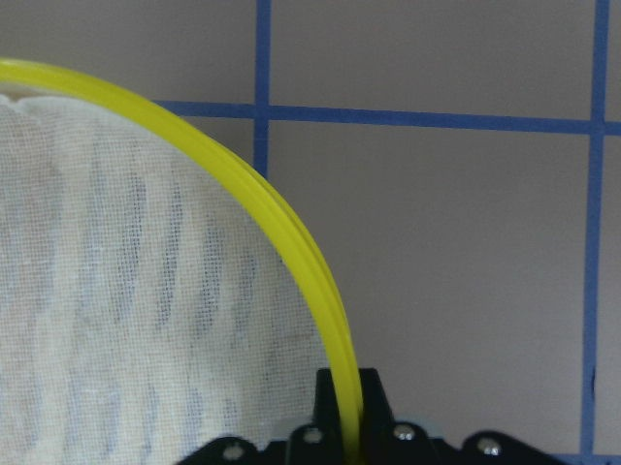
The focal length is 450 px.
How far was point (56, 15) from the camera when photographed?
0.307 m

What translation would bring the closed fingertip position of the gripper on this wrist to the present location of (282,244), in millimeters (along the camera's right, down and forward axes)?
(-21, -56, -26)

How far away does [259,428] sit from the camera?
0.219 metres

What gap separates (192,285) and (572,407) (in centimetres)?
28.0

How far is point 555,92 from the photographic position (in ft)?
1.025

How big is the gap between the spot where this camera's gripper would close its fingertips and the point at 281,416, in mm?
65

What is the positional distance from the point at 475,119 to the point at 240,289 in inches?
8.01

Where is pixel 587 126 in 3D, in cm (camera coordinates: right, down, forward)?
(19.0, -7.3, 31.3)

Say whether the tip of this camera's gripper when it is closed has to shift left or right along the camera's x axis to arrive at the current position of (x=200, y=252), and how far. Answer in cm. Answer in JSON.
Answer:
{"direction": "left", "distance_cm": 7.0}

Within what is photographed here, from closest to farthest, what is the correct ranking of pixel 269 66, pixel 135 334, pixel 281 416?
pixel 281 416, pixel 135 334, pixel 269 66

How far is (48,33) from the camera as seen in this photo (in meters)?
0.307

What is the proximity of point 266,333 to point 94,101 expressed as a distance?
124 mm

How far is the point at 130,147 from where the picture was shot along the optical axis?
223 mm

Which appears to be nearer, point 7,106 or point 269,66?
point 7,106

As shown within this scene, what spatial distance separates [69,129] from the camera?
0.229 m

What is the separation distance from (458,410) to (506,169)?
0.174 meters

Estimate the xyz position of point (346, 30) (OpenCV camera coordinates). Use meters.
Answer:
(0.021, -0.138, 0.310)

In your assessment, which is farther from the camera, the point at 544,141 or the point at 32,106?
the point at 544,141

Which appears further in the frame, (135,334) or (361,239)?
(361,239)

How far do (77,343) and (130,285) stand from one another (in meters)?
0.043

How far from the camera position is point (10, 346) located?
232 millimetres

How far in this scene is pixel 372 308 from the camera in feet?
1.028

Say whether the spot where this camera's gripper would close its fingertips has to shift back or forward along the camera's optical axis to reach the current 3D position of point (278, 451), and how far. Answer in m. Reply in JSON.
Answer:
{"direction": "back", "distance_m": 0.046}

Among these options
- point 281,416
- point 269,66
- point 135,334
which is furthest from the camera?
point 269,66

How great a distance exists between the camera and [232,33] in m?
0.309

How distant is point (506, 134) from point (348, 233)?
130mm

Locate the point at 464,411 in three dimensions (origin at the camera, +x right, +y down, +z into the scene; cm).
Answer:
(10.5, 12.9, 31.7)
